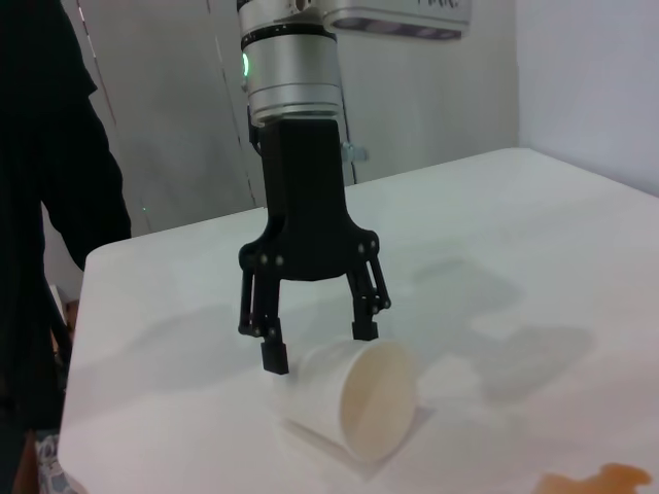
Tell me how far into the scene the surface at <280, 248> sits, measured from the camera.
34.8 centimeters.
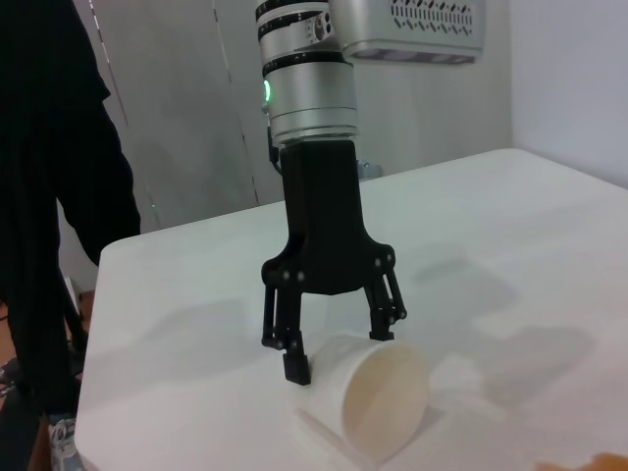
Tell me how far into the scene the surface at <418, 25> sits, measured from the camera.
29.1 centimeters.
